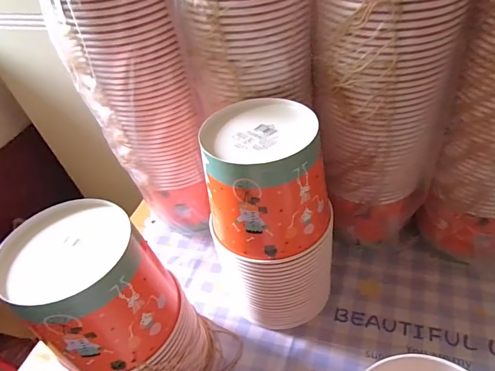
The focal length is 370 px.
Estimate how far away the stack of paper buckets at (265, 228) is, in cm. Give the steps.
Endpoints: (255, 98), (288, 329)
True span ≈ 31.9 cm
Span in pixels = √((288 − 255)² + (329 − 98)²) = 233 px
Distance from the camera = focal length × true span / span in pixels = 370 × 31.9 / 233 = 50.7 cm
